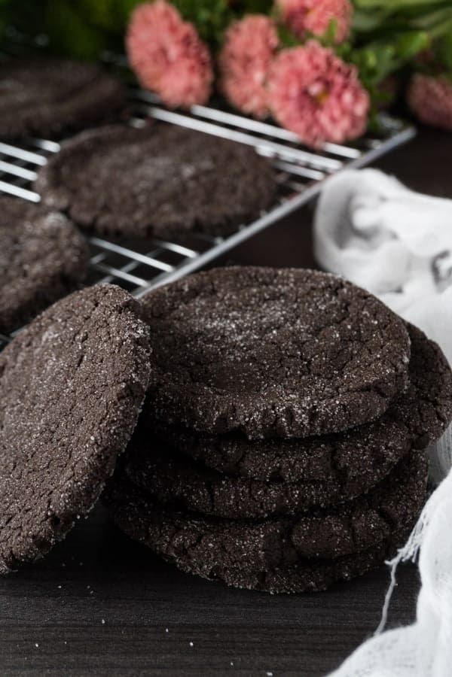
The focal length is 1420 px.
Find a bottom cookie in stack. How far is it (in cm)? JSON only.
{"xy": [278, 538], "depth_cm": 38.6}
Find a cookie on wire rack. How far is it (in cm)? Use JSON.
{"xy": [157, 182], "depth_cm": 55.3}
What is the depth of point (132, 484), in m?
0.40
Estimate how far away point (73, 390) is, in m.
0.40
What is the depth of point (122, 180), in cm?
55.6
